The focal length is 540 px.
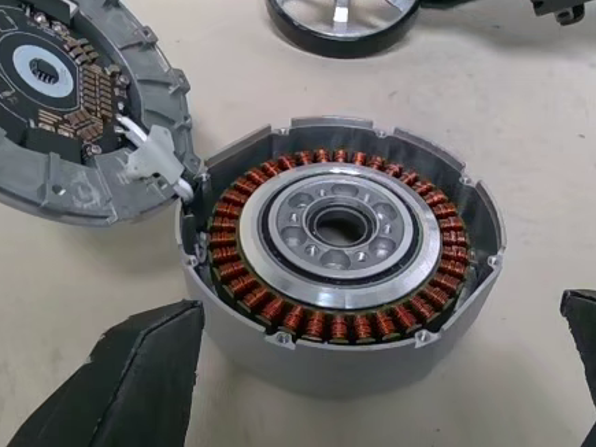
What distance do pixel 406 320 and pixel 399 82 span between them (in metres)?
0.147

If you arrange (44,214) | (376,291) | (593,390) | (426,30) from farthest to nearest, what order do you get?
(426,30), (376,291), (44,214), (593,390)

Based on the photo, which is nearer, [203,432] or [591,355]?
[591,355]

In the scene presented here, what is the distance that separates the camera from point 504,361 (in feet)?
0.493

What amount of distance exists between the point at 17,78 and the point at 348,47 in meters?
0.160

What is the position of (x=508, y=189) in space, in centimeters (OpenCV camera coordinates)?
(8.0, -1.3, 20.2)

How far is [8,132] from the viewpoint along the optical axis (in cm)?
12.4

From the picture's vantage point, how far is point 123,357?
0.075 metres

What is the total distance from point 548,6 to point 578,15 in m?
0.023

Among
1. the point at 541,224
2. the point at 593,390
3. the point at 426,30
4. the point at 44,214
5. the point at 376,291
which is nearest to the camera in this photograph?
the point at 593,390

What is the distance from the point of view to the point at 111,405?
2.60 inches

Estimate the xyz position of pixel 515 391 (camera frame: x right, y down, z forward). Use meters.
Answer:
(0.060, 0.046, 0.144)

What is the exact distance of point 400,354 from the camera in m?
0.125

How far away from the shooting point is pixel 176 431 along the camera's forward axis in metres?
0.088

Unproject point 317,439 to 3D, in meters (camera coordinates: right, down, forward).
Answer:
(0.005, 0.054, 0.132)

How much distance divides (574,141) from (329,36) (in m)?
0.119

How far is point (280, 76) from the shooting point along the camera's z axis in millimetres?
246

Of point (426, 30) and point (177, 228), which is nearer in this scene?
point (177, 228)

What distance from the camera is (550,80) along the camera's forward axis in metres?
0.259

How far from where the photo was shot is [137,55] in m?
0.167

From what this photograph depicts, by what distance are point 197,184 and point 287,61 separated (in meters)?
0.119

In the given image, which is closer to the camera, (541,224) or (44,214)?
(44,214)

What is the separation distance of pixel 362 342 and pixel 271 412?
1.22 inches
